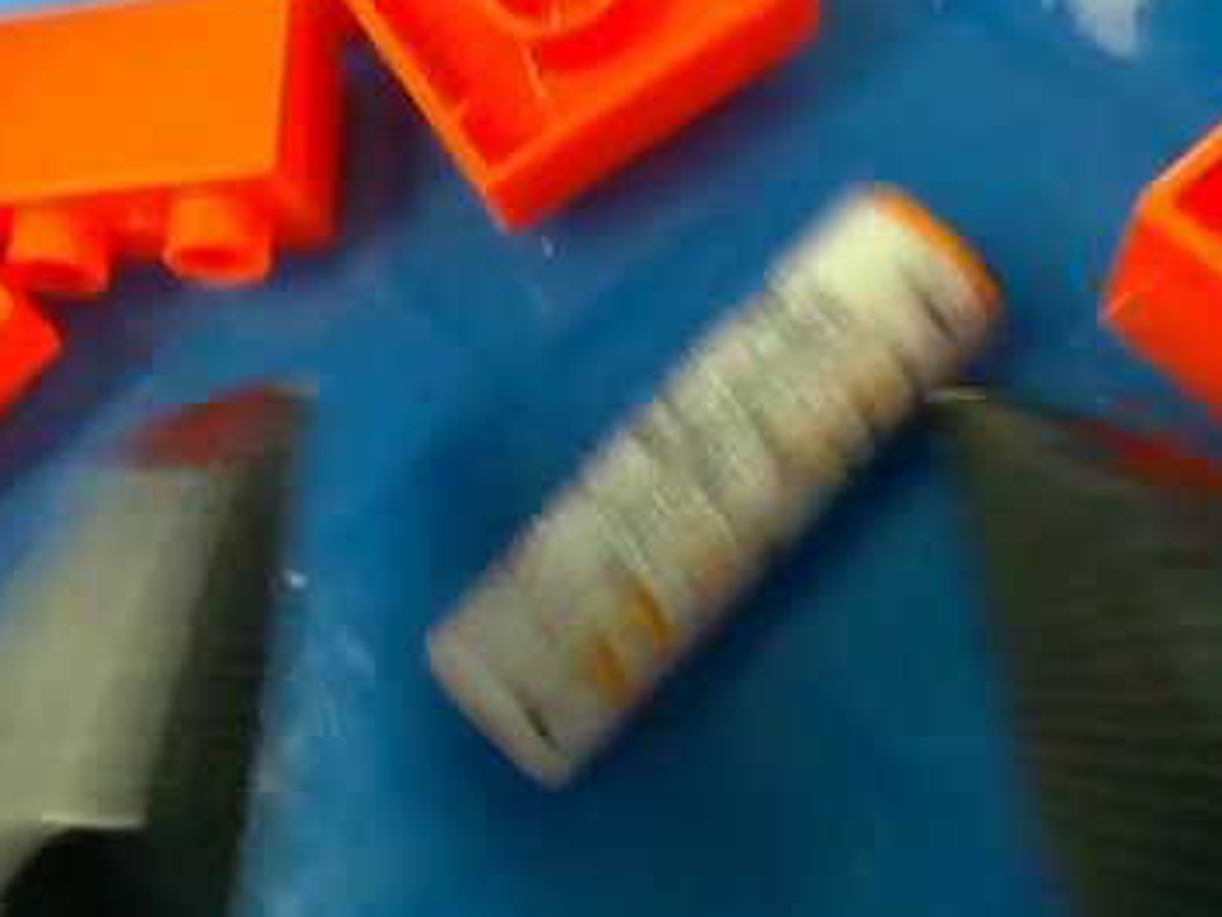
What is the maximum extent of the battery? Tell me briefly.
Probably 5.2 cm.
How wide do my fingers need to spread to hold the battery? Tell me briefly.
My estimate is 1.5 cm.
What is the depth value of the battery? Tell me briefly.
The depth is 10.3 cm.
